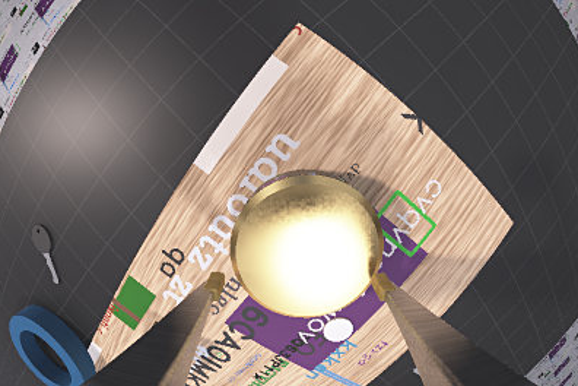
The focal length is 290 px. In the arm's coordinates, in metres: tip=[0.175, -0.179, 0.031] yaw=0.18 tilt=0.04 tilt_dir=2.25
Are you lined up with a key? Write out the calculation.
Key: pixel (44, 247)
Going straight down, the gripper lands at: (299, 276)
Offset right in the picture ≈ -0.217 m
Offset up in the picture ≈ -0.015 m (measured parallel to the ground, though from here the point appears above the landing spot)
Picture right, in the arm's axes = (cos(yaw), sin(yaw)) = (cos(0.18), sin(0.18)) = (0.984, 0.179)
Picture up, in the arm's axes = (-sin(yaw), cos(yaw)) = (-0.179, 0.984)
Move = offset right × picture right + offset up × picture up = -0.217 × (0.984, 0.179) + (-0.015) × (-0.179, 0.984) = (-0.211, -0.054) m
Target = tip + move = (0.175, -0.179) + (-0.211, -0.054) = (-0.036, -0.233) m
Length of the move = √((-0.211)² + (-0.054)²) = 0.218 m
Lined up (within 0.02 m)? 0.218 ≥ 0.02, so no
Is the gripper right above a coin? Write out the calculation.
Coin: pixel (337, 329)
Going straight down, the gripper lands at: (299, 276)
Offset right in the picture ≈ 0.033 m
Offset up in the picture ≈ -0.062 m
Picture right, in the arm's axes = (cos(yaw), sin(yaw)) = (cos(0.18), sin(0.18)) = (0.984, 0.179)
Picture up, in the arm's axes = (-sin(yaw), cos(yaw)) = (-0.179, 0.984)
Move = offset right × picture right + offset up × picture up = 0.033 × (0.984, 0.179) + (-0.062) × (-0.179, 0.984) = (0.044, -0.055) m
Target = tip + move = (0.175, -0.179) + (0.044, -0.055) = (0.219, -0.234) m
Length of the move = √(0.044² + (-0.055)²) = 0.070 m
Lined up (within 0.02 m)? 0.070 ≥ 0.02, so no
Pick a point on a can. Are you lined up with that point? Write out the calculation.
Can: pixel (305, 244)
Going straight down, the gripper lands at: (299, 276)
Offset right in the picture ≈ 0.003 m
Offset up in the picture ≈ 0.019 m
Picture right, in the arm's axes = (cos(yaw), sin(yaw)) = (cos(0.18), sin(0.18)) = (0.984, 0.179)
Picture up, in the arm's axes = (-sin(yaw), cos(yaw)) = (-0.179, 0.984)
Move = offset right × picture right + offset up × picture up = 0.003 × (0.984, 0.179) + 0.019 × (-0.179, 0.984) = (0.000, 0.019) m
Target = tip + move = (0.175, -0.179) + (0.000, 0.019) = (0.175, -0.160) m
Length of the move = √(0.000² + 0.019²) = 0.019 m
Lined up (within 0.02 m)? 0.019 < 0.02, so yes
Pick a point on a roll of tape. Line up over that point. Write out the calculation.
Roll of tape: pixel (59, 341)
Going straight down, the gripper lands at: (299, 276)
Offset right in the picture ≈ -0.214 m
Offset up in the picture ≈ -0.103 m
Picture right, in the arm's axes = (cos(yaw), sin(yaw)) = (cos(0.18), sin(0.18)) = (0.984, 0.179)
Picture up, in the arm's axes = (-sin(yaw), cos(yaw)) = (-0.179, 0.984)
Move = offset right × picture right + offset up × picture up = -0.214 × (0.984, 0.179) + (-0.103) × (-0.179, 0.984) = (-0.192, -0.140) m
Target = tip + move = (0.175, -0.179) + (-0.192, -0.140) = (-0.017, -0.319) m
Length of the move = √((-0.192)² + (-0.140)²) = 0.238 m
Lined up to begin with (within 0.02 m)? 0.238 ≥ 0.02, so no
